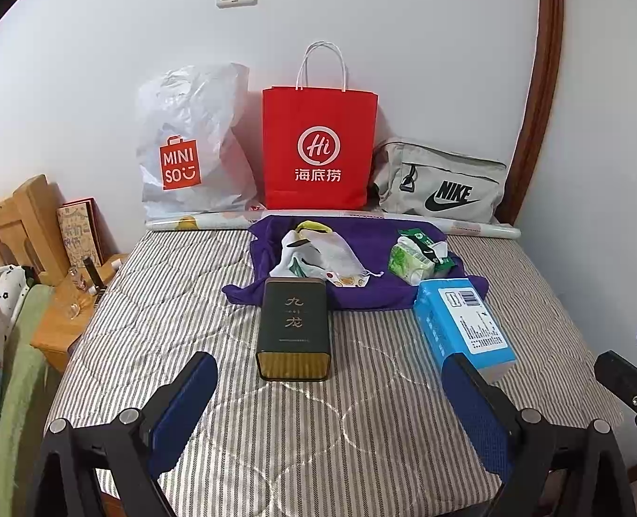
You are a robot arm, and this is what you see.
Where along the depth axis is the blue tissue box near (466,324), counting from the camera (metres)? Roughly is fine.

Maybe 0.33 metres.

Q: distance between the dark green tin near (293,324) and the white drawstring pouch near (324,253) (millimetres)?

Best guess: 171 millimetres.

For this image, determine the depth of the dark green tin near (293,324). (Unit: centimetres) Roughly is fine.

Maybe 31 centimetres.

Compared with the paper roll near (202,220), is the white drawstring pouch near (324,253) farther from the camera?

No.

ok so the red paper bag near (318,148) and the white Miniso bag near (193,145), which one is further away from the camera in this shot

Looks like the red paper bag.

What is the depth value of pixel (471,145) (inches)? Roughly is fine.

Depth: 27 inches.

